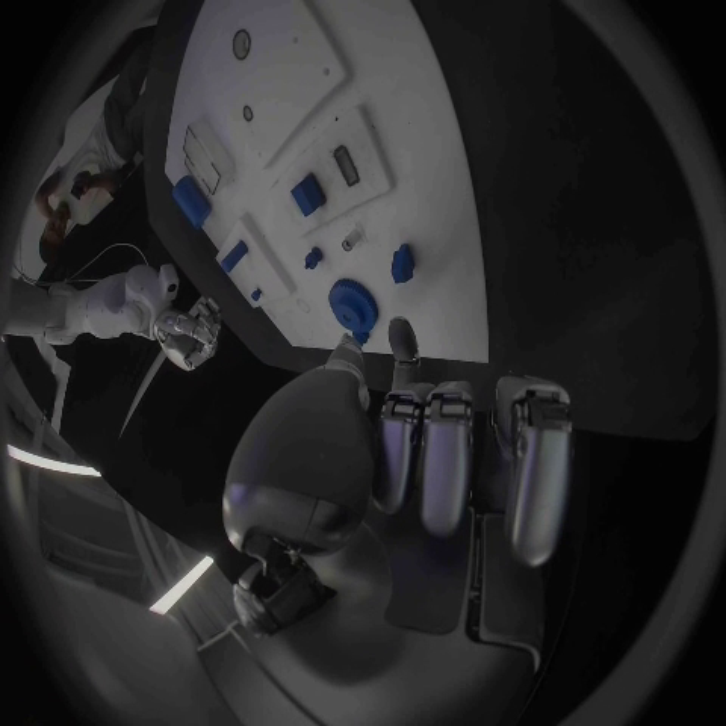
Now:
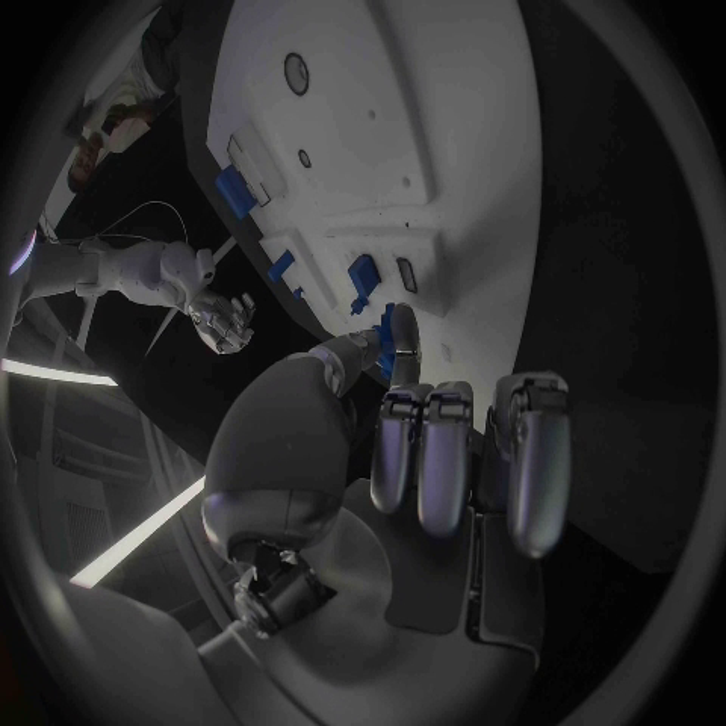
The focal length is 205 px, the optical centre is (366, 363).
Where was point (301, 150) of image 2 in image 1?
[245, 107]
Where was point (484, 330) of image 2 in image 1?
[433, 184]
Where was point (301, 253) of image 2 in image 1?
[253, 236]
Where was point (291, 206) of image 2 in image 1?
[240, 187]
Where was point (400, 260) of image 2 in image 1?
[336, 152]
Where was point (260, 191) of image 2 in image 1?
[211, 173]
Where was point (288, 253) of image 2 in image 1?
[241, 243]
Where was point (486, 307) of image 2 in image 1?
[425, 153]
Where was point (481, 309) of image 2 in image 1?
[422, 158]
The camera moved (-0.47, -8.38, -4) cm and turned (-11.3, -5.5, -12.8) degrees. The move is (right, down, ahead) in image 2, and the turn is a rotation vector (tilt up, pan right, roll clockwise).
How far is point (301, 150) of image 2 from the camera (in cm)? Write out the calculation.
In image 1: (245, 107)
Lens distortion: too large to triangulate
Depth by eye ≈ 10.9 cm
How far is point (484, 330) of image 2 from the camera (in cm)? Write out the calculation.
In image 1: (433, 184)
Lens distortion: too large to triangulate
Depth by eye ≈ 12.7 cm
